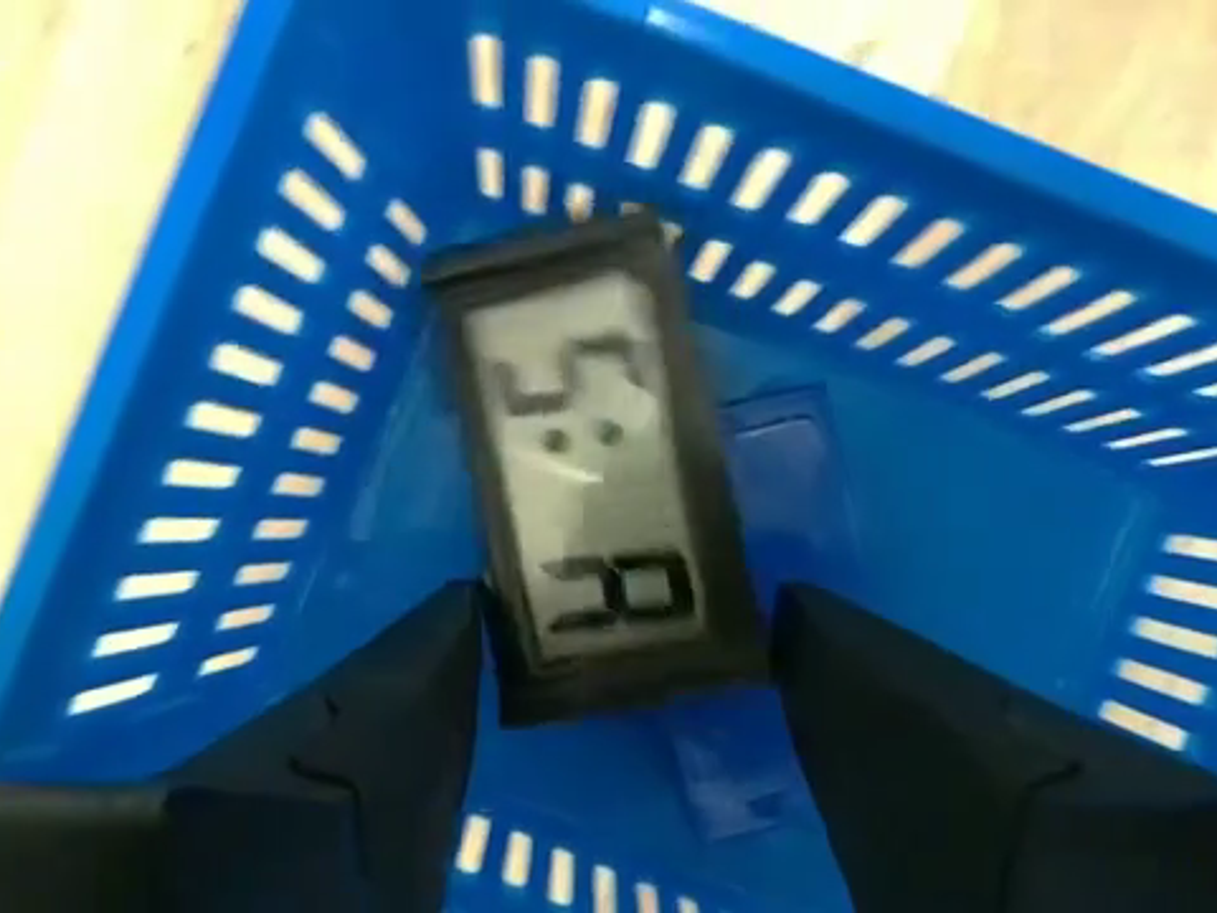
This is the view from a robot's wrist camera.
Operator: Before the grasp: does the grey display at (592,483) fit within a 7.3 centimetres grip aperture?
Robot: Yes.
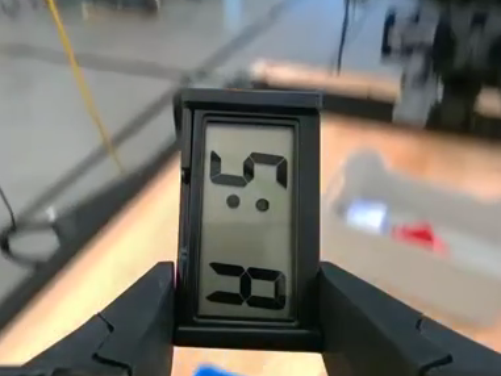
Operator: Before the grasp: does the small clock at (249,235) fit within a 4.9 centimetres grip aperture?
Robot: Yes.
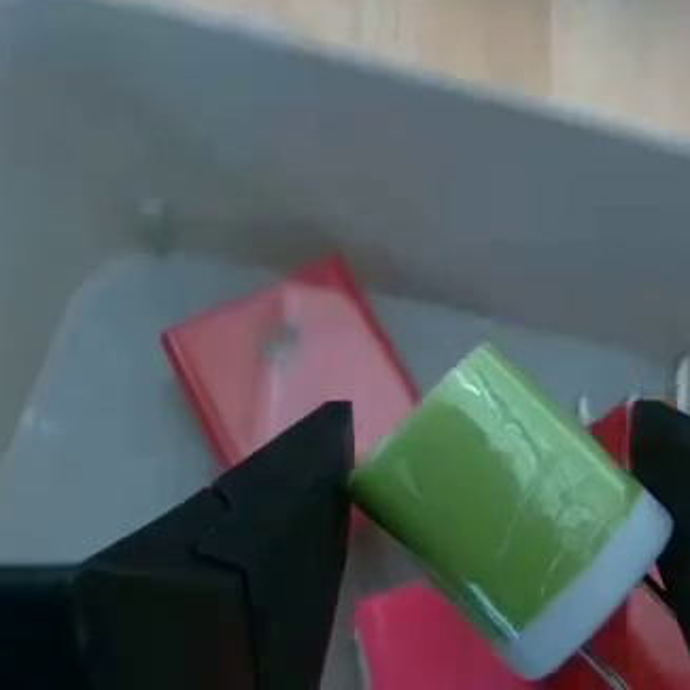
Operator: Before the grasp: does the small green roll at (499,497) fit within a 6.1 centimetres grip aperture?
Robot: Yes.
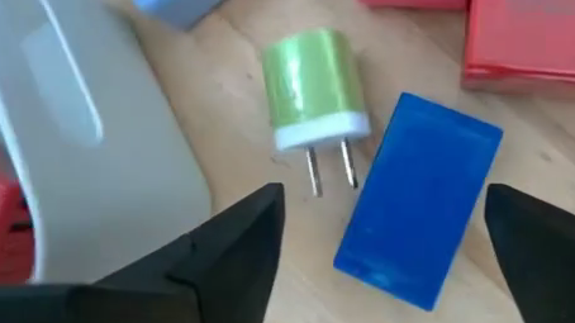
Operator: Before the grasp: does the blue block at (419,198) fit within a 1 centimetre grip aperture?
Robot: No.
